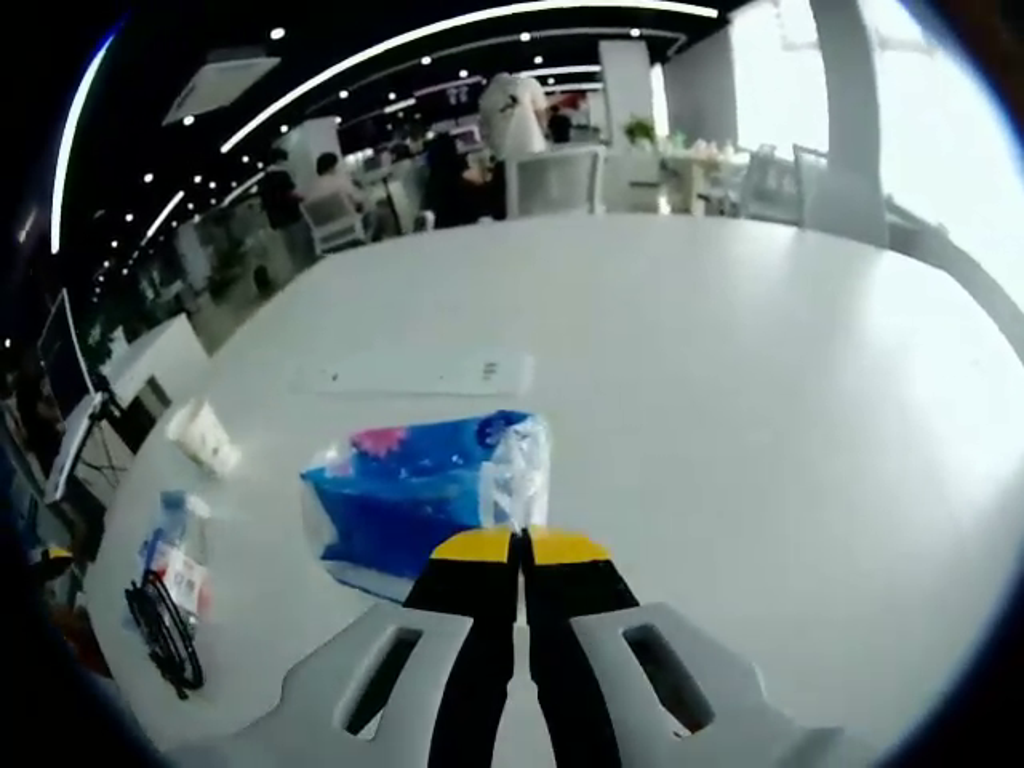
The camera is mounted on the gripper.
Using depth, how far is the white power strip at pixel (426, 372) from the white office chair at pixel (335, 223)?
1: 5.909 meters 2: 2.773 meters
2

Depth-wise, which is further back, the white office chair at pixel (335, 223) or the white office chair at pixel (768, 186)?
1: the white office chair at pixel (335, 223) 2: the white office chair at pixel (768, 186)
1

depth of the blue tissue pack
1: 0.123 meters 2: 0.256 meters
1

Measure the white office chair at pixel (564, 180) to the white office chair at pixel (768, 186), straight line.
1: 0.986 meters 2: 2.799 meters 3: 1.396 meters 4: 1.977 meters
3

